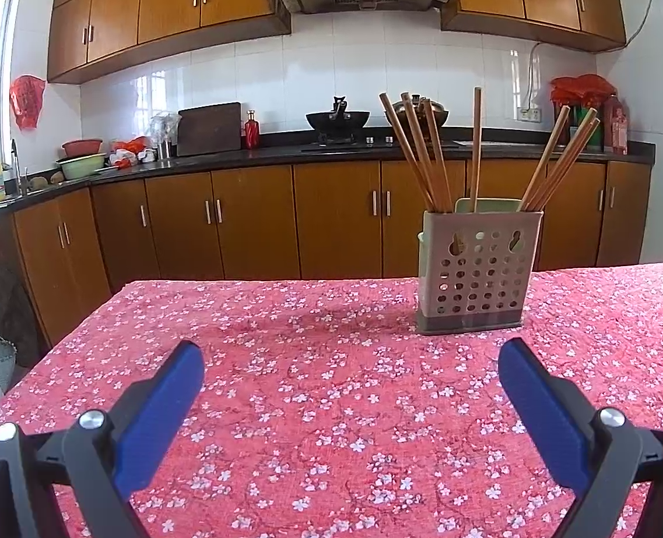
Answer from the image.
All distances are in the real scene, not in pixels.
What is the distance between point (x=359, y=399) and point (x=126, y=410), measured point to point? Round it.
approx. 10 inches

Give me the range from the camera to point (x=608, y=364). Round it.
approx. 11 inches

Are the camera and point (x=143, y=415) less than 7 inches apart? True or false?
true

